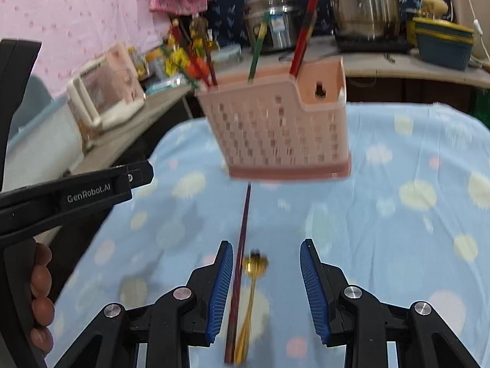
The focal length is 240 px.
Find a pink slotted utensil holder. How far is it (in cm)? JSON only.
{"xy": [283, 127], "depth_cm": 28.0}
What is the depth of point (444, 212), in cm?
22.2
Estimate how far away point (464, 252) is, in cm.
17.9
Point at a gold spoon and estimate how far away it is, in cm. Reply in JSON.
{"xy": [251, 296], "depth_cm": 22.2}
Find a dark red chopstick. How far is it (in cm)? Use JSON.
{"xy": [242, 250], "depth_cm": 26.6}
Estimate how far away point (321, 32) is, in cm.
101.2
